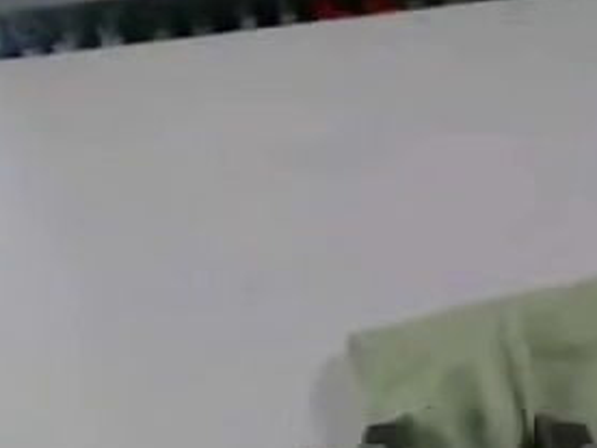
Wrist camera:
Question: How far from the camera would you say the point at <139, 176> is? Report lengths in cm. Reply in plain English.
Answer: Close to 46.4 centimetres.

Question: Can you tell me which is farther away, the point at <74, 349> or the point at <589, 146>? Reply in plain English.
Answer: The more distant is the point at <589, 146>.

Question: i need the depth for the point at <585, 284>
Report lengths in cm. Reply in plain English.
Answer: Depth: 30.0 centimetres.

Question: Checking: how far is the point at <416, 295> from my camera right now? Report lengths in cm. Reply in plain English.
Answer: Somewhere near 33.6 centimetres.

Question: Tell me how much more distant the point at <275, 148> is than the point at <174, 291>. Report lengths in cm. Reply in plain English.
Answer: 10.1 centimetres more distance.

